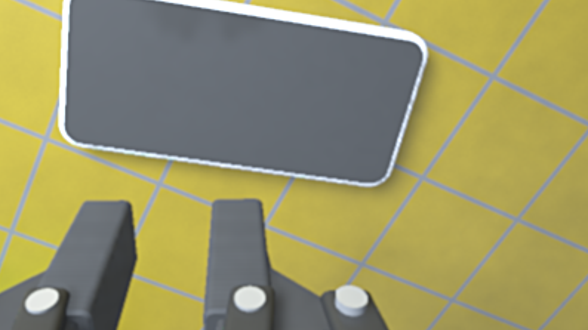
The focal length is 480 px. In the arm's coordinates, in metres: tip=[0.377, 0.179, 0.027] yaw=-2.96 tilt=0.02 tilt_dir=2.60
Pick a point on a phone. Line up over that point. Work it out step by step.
Phone: at (234, 85)
Spot straight below the gripper: (199, 81)
Error right in the image: about 0.015 m
Error up in the image: about -0.002 m
Image right, in the arm's axes = (cos(yaw), sin(yaw)) = (cos(-2.96), sin(-2.96)) = (-0.984, -0.181)
Image up, in the arm's axes = (-sin(yaw), cos(yaw)) = (0.181, -0.984)
Move = error right * image right + error up * image up = 0.015 * (-0.984, -0.181) + (-0.002) * (0.181, -0.984) = (-0.015, -0.001) m
New position = tip + move = (0.377, 0.179) + (-0.015, -0.001) = (0.362, 0.178) m
Distance to move = sqrt((-0.015)^2 + (-0.001)^2) = 0.015 m
Already lined up (within 0.02 m)? 0.015 < 0.02, so yes
